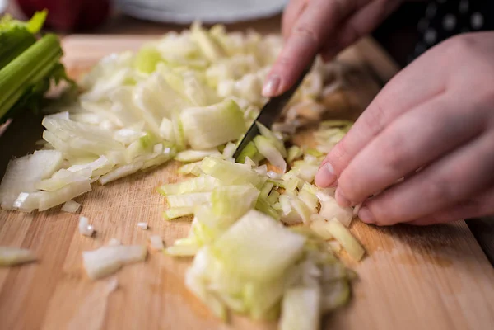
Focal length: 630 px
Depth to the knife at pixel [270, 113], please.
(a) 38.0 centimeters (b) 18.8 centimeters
(a) 38.0 centimeters
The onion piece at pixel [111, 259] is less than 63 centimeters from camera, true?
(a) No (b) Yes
(b) Yes
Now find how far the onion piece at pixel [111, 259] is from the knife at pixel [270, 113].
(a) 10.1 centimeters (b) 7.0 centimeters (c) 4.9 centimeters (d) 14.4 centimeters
(d) 14.4 centimeters
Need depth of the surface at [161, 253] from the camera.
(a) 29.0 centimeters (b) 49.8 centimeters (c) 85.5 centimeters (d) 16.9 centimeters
(a) 29.0 centimeters
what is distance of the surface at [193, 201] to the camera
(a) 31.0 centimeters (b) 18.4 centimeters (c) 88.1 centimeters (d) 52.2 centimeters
(a) 31.0 centimeters
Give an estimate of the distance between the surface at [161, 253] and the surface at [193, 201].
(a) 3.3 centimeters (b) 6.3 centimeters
(a) 3.3 centimeters
